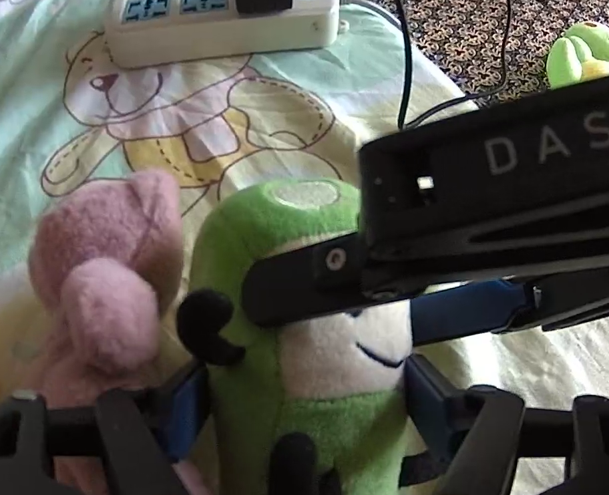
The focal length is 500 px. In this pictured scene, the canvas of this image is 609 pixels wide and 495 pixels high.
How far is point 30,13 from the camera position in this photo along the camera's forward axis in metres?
0.352

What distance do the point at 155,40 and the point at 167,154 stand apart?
0.289 ft

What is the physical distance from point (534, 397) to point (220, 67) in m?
0.262

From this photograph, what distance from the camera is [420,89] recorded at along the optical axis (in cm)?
30.1

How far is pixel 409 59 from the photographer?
1.034 feet

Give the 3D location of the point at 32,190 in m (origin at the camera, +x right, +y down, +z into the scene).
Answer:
(-0.153, -0.032, 0.251)

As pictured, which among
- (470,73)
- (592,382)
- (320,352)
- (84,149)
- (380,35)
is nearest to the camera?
(320,352)

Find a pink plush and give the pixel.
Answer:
(106, 268)

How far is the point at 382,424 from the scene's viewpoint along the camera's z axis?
120mm

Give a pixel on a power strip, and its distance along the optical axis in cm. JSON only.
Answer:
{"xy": [226, 15], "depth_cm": 28.9}

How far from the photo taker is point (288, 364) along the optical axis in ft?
0.386

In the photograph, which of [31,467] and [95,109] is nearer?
[31,467]

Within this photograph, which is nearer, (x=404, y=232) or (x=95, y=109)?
(x=404, y=232)

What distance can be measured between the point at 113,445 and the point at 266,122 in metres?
0.227

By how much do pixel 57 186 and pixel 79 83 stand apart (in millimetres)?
92

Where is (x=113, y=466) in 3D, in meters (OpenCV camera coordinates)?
(-0.031, 0.035, 0.071)

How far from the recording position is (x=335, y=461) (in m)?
0.114

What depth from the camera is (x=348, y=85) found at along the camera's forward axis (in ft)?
0.979

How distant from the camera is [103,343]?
0.434 feet
